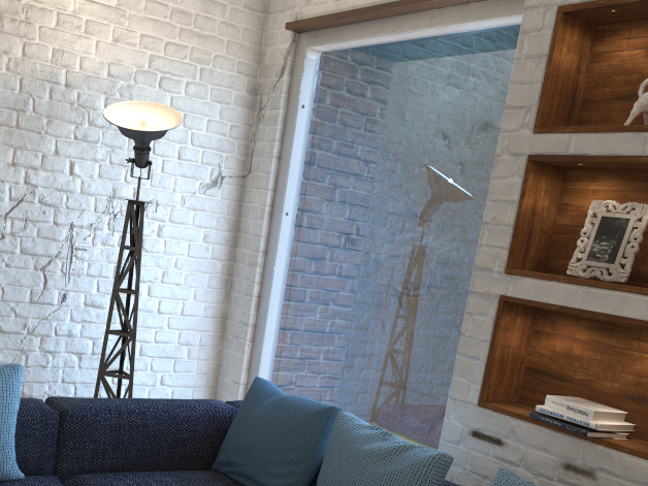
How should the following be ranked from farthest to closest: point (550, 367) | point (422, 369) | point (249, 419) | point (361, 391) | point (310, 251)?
point (310, 251)
point (361, 391)
point (422, 369)
point (249, 419)
point (550, 367)

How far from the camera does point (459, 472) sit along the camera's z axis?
3.02 metres

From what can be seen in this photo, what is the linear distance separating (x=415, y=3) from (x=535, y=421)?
175 cm

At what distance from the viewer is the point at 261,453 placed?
3.18m

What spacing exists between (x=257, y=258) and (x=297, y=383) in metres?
0.66

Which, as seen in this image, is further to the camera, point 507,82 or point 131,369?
point 131,369

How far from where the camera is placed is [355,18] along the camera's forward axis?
13.4 ft

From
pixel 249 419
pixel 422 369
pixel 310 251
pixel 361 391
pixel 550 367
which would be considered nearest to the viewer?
pixel 550 367

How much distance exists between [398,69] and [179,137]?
1.11m

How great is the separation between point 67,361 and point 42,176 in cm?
85

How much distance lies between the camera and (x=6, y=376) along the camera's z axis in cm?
288

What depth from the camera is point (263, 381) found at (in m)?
3.50

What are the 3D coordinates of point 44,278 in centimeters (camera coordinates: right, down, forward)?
(-127, 15, 407)

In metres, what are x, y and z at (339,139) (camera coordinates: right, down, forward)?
(0.07, -0.45, 4.24)

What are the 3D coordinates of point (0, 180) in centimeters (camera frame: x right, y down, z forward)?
(-140, -27, 393)

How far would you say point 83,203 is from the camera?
4.16m

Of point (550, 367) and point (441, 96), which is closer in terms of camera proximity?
point (550, 367)

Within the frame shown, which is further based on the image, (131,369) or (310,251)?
(310,251)

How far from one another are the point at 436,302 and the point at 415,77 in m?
0.93

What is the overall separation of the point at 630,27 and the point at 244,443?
1.84 meters

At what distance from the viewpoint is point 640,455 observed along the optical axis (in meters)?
2.52

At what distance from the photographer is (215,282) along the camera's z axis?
4.61 meters

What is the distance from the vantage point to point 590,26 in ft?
10.1
